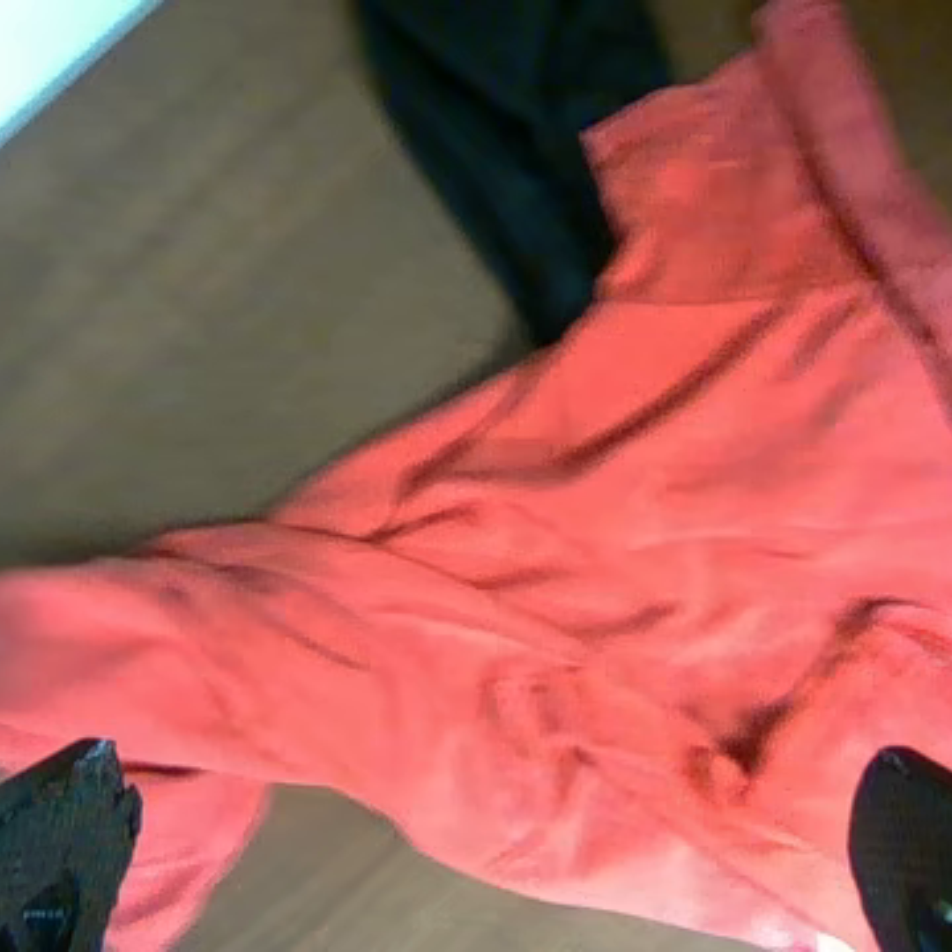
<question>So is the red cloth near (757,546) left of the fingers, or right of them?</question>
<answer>I'm going with right.</answer>
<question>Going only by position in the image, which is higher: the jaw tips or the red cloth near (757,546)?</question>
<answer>In the image, the red cloth near (757,546) appears higher than the jaw tips.</answer>
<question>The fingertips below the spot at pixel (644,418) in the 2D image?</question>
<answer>Yes.</answer>
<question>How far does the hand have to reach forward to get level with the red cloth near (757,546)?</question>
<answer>I'd say 26.1 cm.</answer>
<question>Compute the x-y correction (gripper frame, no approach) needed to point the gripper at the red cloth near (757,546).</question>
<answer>Shift 11.7 cm right and 11.5 cm down.</answer>
